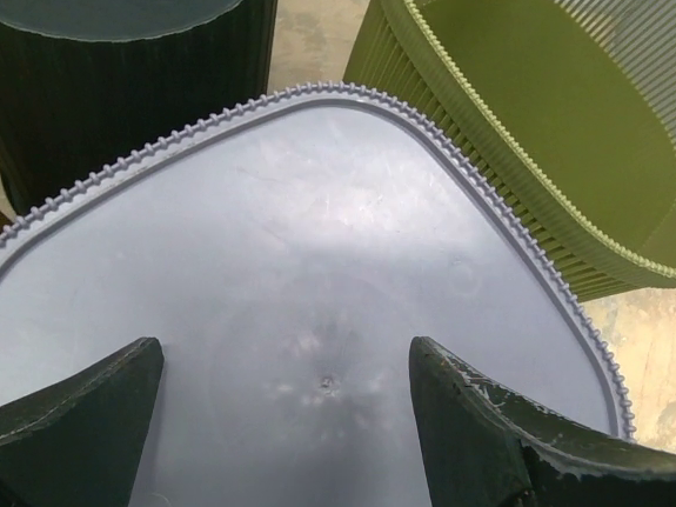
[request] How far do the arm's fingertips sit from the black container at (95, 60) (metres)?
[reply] 0.158 meters
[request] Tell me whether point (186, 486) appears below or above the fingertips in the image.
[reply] below
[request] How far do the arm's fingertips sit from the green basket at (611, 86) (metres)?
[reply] 0.363 meters
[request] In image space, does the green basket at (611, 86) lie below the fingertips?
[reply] no
